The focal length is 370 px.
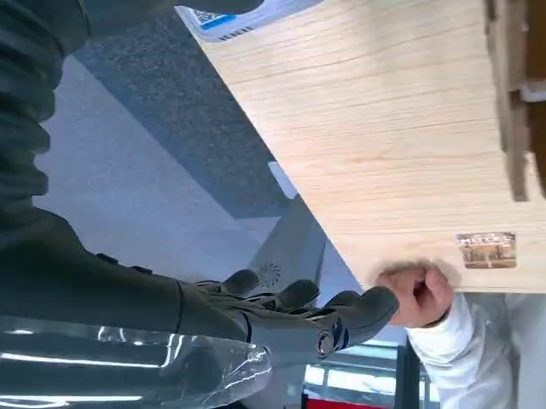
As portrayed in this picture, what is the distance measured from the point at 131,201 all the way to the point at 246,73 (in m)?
2.021

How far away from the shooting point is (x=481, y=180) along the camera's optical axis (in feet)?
0.962

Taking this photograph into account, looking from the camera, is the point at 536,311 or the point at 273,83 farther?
the point at 536,311

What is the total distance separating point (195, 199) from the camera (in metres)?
1.951

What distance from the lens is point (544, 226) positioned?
0.330 m

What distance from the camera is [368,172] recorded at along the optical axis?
0.317 m

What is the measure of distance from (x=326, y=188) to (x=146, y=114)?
1.285 m

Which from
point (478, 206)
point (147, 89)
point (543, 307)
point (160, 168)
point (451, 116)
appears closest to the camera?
point (451, 116)

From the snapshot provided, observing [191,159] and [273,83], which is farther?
[191,159]

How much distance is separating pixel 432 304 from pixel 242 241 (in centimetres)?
186.3

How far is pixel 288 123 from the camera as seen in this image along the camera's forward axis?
0.287 metres

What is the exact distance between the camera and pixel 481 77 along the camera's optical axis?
0.212 m

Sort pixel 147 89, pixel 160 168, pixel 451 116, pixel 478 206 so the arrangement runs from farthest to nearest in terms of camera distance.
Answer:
1. pixel 160 168
2. pixel 147 89
3. pixel 478 206
4. pixel 451 116

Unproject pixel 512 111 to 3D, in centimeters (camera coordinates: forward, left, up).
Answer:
(9.1, -6.2, 2.4)

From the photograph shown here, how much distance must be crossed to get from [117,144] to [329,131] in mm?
1594

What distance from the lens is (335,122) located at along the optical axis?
0.893ft

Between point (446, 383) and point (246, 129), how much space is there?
3.436 ft

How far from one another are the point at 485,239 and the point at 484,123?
17.9cm

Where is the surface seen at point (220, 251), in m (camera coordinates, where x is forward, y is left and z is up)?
(2.491, 0.345, -0.317)

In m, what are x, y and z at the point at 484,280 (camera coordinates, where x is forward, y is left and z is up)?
(0.455, -0.272, -0.098)

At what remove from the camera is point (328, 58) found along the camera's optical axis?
22.6 centimetres

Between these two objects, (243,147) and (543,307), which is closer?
(543,307)

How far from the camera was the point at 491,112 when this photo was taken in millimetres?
232
